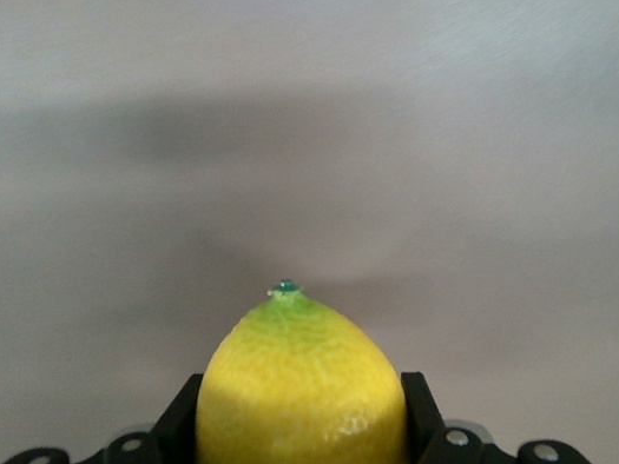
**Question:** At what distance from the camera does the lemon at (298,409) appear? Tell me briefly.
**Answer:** Estimated at 0.114 m.

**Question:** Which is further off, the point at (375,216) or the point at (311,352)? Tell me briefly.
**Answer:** The point at (375,216), it's more distant.

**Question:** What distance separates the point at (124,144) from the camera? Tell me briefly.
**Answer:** About 0.196 m from the camera.

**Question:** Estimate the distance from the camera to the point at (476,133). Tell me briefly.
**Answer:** About 0.185 m.

